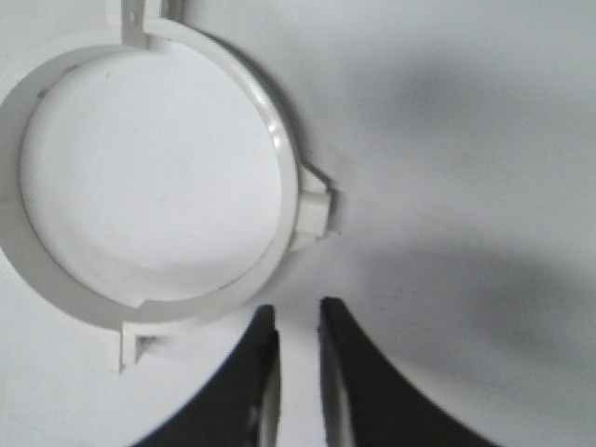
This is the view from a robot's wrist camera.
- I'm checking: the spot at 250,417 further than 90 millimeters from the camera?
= No.
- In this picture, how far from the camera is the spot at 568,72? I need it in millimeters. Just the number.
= 163
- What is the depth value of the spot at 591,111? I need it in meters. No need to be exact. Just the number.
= 0.17
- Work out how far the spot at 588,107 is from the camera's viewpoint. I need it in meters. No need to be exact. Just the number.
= 0.17
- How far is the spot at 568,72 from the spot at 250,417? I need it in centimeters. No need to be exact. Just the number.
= 16
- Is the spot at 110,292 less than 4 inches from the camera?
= No.
